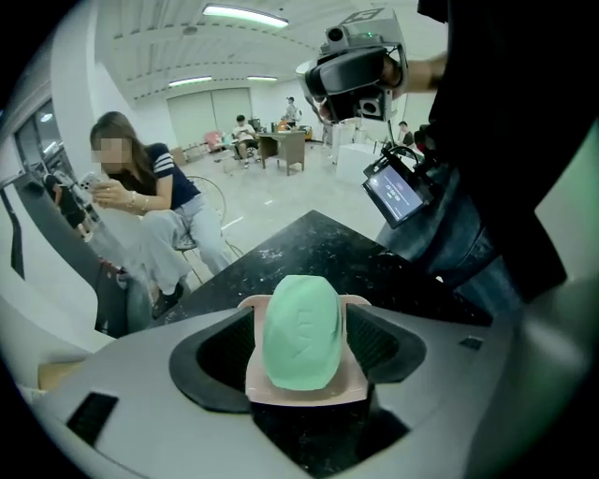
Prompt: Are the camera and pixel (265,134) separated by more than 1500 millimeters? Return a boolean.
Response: True

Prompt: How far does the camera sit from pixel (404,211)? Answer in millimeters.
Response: 245 millimeters.

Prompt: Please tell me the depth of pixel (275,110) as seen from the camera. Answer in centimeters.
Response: 425.2 centimeters.

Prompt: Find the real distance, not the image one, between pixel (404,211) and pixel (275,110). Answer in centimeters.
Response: 637.2 centimeters.

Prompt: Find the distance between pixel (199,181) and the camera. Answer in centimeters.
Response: 256.3 centimeters.

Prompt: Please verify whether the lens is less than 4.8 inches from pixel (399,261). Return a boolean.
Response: False

